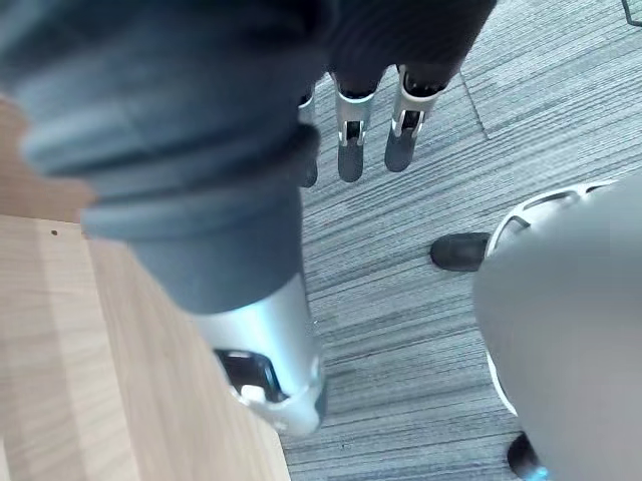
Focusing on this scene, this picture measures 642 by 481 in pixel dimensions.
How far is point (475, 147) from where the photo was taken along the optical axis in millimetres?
546

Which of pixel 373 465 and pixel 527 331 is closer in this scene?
pixel 527 331

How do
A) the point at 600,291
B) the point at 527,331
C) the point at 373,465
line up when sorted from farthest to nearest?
the point at 373,465
the point at 527,331
the point at 600,291

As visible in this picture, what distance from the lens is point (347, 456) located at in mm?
615

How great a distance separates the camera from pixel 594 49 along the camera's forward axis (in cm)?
48.2

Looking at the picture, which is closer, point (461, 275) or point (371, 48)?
point (371, 48)

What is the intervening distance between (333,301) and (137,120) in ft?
2.020

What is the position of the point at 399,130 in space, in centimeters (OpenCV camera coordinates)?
(4.2, -5.8, 14.5)

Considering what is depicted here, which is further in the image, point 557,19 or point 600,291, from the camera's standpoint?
point 557,19

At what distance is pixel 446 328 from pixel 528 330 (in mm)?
475

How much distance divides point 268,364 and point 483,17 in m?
0.081

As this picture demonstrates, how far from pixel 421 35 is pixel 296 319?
2.13 inches

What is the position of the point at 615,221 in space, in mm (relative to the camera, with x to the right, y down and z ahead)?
(97, -10, 96)

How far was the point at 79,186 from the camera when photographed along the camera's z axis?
2.030ft

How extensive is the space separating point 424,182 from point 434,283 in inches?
7.50

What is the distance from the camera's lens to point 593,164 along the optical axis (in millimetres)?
484

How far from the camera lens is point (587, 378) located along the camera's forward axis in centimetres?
9.8

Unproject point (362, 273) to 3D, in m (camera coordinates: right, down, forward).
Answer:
(0.102, 0.042, 0.613)

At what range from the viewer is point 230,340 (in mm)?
55

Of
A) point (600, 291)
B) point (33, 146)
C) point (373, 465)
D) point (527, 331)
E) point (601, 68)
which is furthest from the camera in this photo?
point (373, 465)

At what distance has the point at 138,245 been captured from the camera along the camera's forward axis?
42mm

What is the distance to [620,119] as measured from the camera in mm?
470

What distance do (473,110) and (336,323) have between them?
47.8cm
